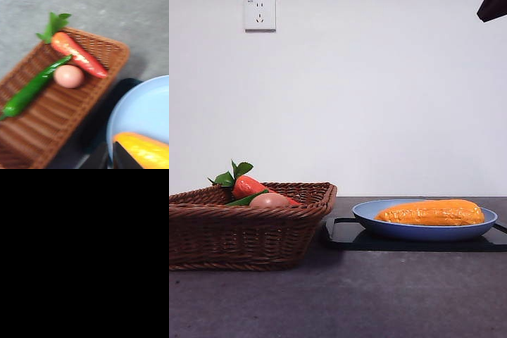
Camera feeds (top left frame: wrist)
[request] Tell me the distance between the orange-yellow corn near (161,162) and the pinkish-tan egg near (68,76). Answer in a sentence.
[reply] It comes to 23.4 cm.
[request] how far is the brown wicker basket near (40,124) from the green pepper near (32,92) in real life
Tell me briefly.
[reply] Around 6.7 cm, point to point.
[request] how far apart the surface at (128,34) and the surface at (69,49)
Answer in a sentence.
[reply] That's roughly 15.5 cm.
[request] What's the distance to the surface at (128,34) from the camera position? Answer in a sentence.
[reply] I'd say 56.2 cm.
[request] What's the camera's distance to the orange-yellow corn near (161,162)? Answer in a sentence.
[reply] I'd estimate 30.8 cm.
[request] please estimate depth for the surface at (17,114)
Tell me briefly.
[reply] Maybe 47.6 cm.
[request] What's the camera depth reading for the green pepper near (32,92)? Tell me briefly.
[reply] Roughly 48.0 cm.
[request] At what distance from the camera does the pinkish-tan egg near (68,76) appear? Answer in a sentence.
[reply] The camera is 46.3 cm from the pinkish-tan egg near (68,76).
